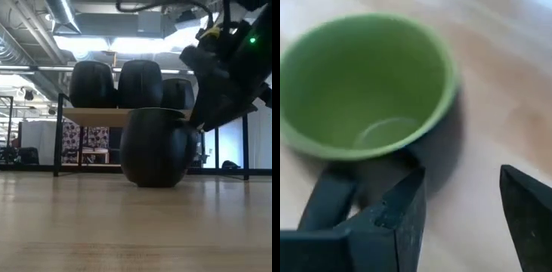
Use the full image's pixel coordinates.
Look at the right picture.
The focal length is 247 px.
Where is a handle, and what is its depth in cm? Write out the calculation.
Position in the image: (329, 200)
Endpoints: (311, 194), (348, 211)
Size in pixels = √((348 − 311)² + (211 − 194)²) = 41 px
Physical size ≈ 1.8 cm
Depth = focal length × physical size ÷ size in pixels = 247 × 1.8 ÷ 41 = 10.8 cm
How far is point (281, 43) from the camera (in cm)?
27.4
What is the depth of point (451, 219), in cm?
18.4
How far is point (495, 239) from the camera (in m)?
0.18
